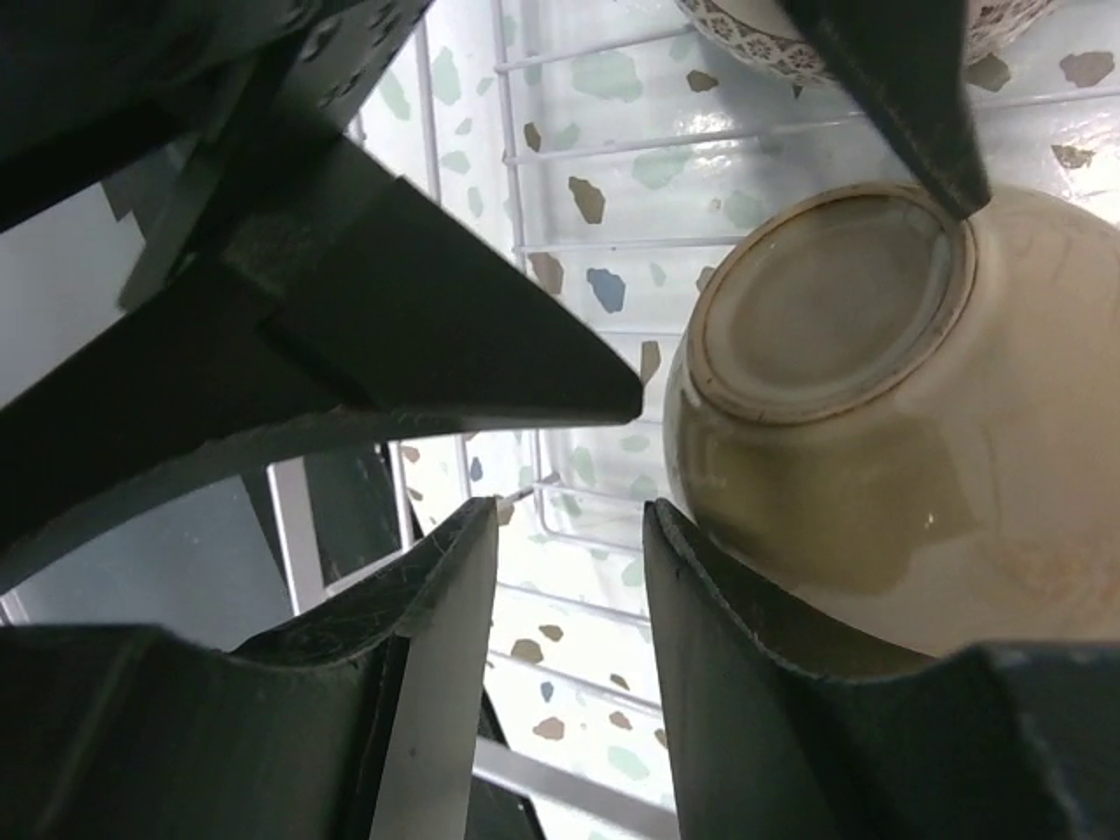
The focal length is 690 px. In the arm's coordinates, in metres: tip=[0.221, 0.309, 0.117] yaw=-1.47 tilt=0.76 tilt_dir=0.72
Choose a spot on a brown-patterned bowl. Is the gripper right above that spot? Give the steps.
Brown-patterned bowl: pixel (753, 30)
Spot straight below the gripper: (721, 405)
Gap right in the image ≈ 0.024 m
Gap up in the image ≈ 0.099 m
Image right, in the arm's axes = (cos(yaw), sin(yaw)) = (cos(-1.47), sin(-1.47)) = (0.101, -0.995)
Image up, in the arm's axes = (-sin(yaw), cos(yaw)) = (0.995, 0.101)
Move = gap right × image right + gap up × image up = 0.024 × (0.101, -0.995) + 0.099 × (0.995, 0.101) = (0.101, -0.014) m
Goal = tip + move = (0.221, 0.309) + (0.101, -0.014) = (0.322, 0.295) m
Distance to move = √(0.101² + (-0.014)²) = 0.102 m
Lined up (within 0.02 m)? 0.102 ≥ 0.02, so no
